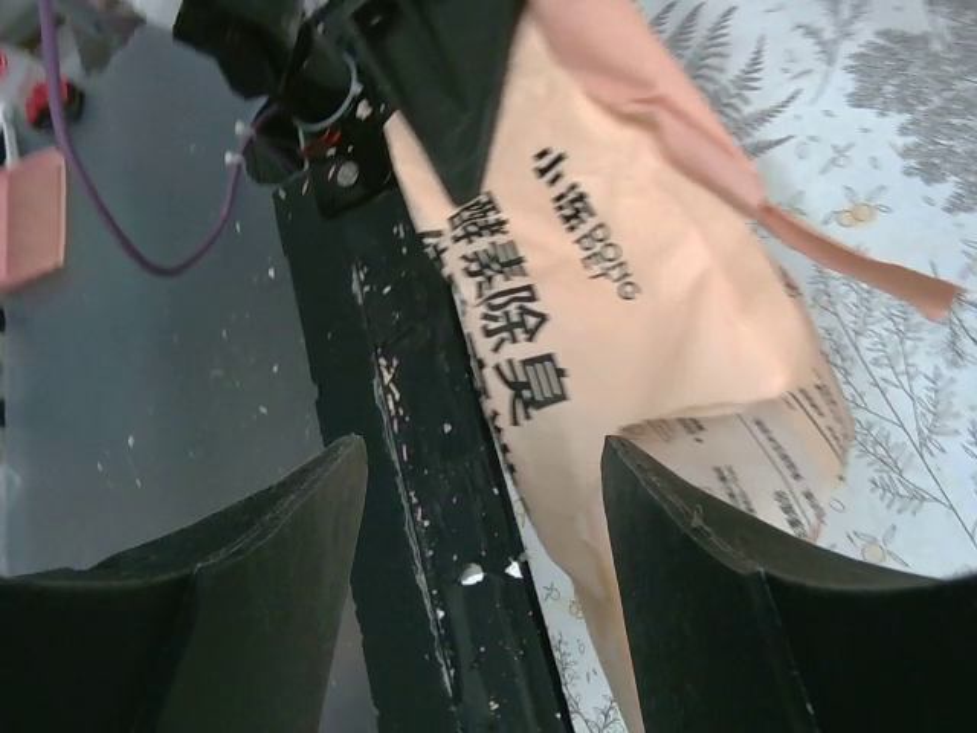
required lateral move for the bag located at (626, 306): right
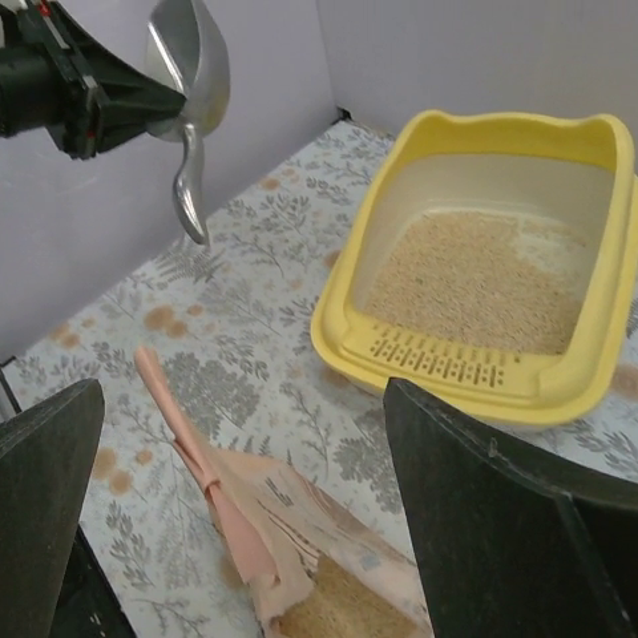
required lateral move for the silver metal scoop: left
